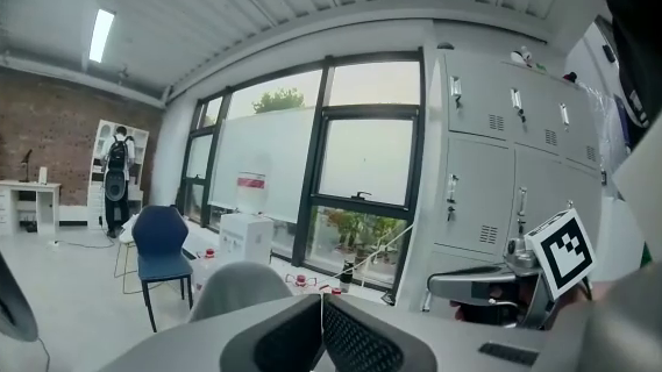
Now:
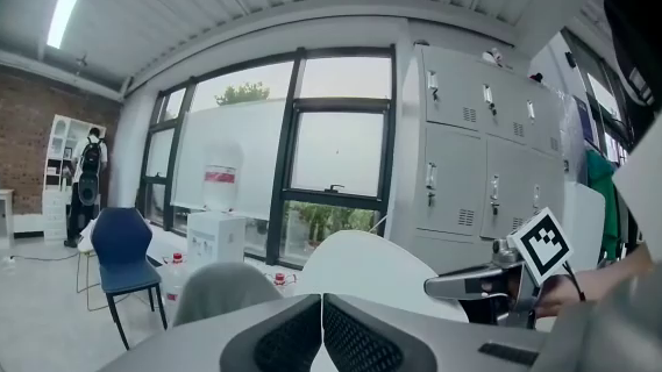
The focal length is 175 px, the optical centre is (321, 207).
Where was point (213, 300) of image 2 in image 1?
[232, 296]
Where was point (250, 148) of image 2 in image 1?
[282, 154]
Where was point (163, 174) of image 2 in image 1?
[202, 176]
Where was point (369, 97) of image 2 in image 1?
[397, 102]
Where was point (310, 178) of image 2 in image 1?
[337, 184]
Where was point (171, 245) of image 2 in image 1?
[206, 241]
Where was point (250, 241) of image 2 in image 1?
[279, 242]
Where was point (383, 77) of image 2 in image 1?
[412, 81]
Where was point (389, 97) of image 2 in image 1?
[417, 102]
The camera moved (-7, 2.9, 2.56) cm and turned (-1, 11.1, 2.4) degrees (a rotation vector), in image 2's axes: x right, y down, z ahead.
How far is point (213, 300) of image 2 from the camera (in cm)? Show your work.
In image 1: (232, 296)
Lens distortion: too large to triangulate
Estimated depth ≈ 45.3 cm
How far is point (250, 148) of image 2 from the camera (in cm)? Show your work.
In image 1: (282, 154)
Lens distortion: small
With the camera's turn undone = (282, 154) rotated by (1, -11.1, -2.4) degrees = (241, 149)
Parallax in x = 241 - 250 = -9 px, too small to triangulate
Estimated depth ≈ 170.9 cm
